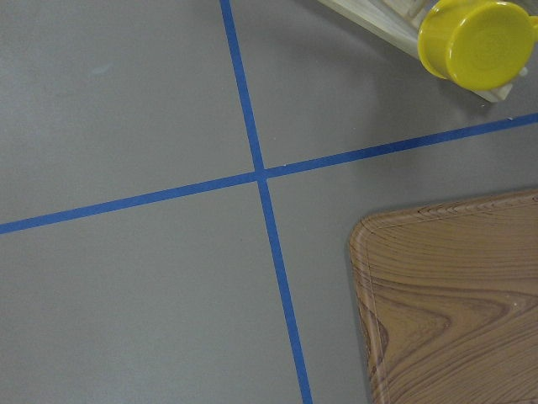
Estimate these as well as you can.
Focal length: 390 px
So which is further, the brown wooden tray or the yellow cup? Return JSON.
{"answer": "brown wooden tray"}

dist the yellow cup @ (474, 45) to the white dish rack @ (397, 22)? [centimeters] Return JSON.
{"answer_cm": 9.0}

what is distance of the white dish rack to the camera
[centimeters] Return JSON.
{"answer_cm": 36.8}

